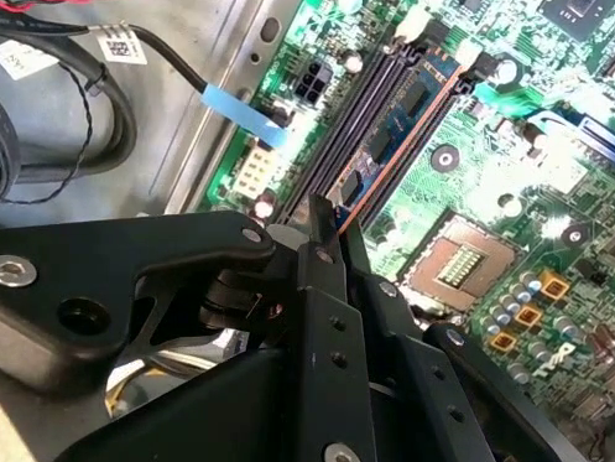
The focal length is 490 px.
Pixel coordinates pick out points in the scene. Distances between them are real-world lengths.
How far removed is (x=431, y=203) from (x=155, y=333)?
14.5 centimetres

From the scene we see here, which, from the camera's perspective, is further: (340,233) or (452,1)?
(452,1)

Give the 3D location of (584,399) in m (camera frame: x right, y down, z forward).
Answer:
(0.155, 0.094, 0.269)

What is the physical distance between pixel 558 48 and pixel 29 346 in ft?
0.647

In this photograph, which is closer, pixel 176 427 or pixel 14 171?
pixel 176 427

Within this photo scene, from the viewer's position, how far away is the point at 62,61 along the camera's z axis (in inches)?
6.74

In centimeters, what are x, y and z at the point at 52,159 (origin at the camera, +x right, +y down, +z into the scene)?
(-11.1, -3.1, 21.3)

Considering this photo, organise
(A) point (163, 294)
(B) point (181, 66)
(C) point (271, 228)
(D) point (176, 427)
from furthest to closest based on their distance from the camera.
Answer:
(B) point (181, 66) > (C) point (271, 228) > (A) point (163, 294) > (D) point (176, 427)

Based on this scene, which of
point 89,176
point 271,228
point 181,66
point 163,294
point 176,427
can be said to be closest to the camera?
point 176,427

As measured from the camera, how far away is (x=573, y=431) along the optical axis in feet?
0.912

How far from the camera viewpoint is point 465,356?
0.362 feet

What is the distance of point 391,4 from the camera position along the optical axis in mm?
175

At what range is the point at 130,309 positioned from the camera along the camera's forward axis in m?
0.072

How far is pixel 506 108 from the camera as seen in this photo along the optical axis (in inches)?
7.66

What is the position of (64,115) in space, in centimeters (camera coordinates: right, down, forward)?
(-10.2, -4.8, 20.6)

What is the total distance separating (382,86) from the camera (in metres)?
0.183

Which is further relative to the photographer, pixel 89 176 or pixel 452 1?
pixel 89 176

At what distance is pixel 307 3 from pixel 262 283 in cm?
11.4

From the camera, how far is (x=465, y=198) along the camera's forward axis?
0.698 feet

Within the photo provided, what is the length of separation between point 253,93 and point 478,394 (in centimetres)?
14.2

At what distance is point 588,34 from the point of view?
0.597 feet

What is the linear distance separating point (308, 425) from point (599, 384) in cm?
26.7

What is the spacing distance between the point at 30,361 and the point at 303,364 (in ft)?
0.126
